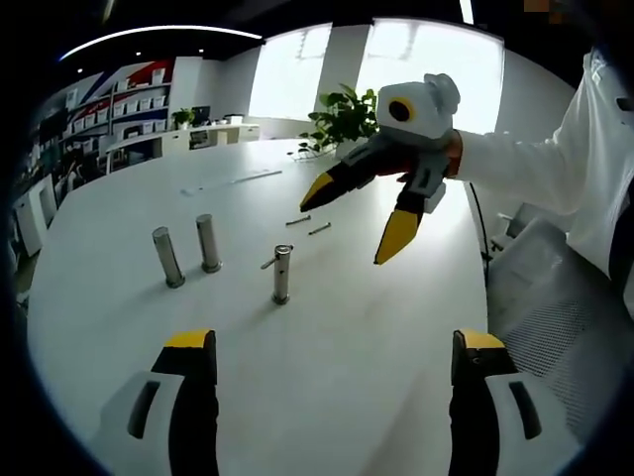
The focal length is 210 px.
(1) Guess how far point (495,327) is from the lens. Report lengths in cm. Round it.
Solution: 22
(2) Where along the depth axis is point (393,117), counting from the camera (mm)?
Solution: 174
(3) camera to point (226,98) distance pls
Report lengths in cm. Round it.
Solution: 358
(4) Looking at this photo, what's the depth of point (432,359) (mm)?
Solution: 168
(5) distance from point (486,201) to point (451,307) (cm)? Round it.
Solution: 231
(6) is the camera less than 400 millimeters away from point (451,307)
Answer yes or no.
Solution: Yes
